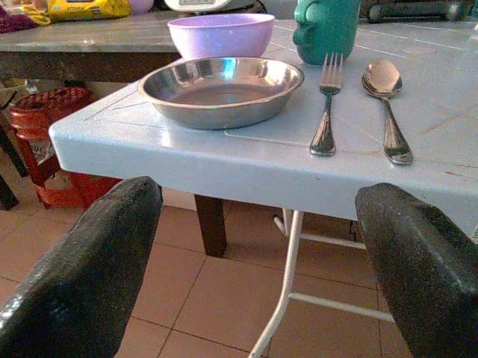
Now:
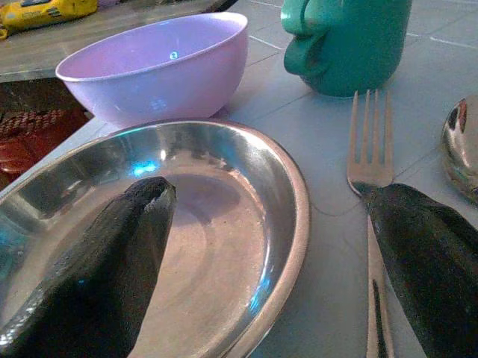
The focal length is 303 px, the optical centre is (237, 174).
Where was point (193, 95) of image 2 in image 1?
[247, 45]
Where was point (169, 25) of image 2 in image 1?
[224, 17]
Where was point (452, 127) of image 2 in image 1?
[366, 71]
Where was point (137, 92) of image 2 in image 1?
[222, 37]
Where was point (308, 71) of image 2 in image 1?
[305, 43]
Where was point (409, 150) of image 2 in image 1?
[349, 82]
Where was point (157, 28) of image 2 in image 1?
[216, 18]
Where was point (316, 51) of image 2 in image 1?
[309, 34]
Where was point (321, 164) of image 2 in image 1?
[308, 84]
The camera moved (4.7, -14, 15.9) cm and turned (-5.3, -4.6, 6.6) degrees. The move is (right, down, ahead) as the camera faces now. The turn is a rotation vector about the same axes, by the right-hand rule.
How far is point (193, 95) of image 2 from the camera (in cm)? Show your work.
Same point in image 1: (247, 45)
Lens distortion: small
Corrected for the turn = (247, 45) rotated by (5.3, 4.6, -6.6) degrees = (255, 8)
Shift in y = 8 − 95 = -87 px
Pixels from centre = 8 − 174 = -166 px
Depth = (focal length × move down − pixels from centre × move ahead) ÷ shift = (303 × (-14) − (-166) × 15.9) ÷ (-87) = (-4242 − (-2639.4)) ÷ (-87) = -1602.6 ÷ (-87) = 18.4 cm
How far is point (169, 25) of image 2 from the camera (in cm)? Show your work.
Same point in image 1: (224, 17)
Lens distortion: small
Corrected for the turn = (224, 17) rotated by (5.3, 4.6, -6.6) degrees = (228, -19)
Shift in x = 228 − 169 = 59 px
Pixels from centre = 228 − 237 = -9 px
Depth = (focal length × move right − pixels from centre × move ahead) ÷ shift = (303 × 4.7 − (-9) × 15.9) ÷ 59 = (1424.1 − (-143.1)) ÷ 59 = 1567.2 ÷ 59 = 26.6 cm
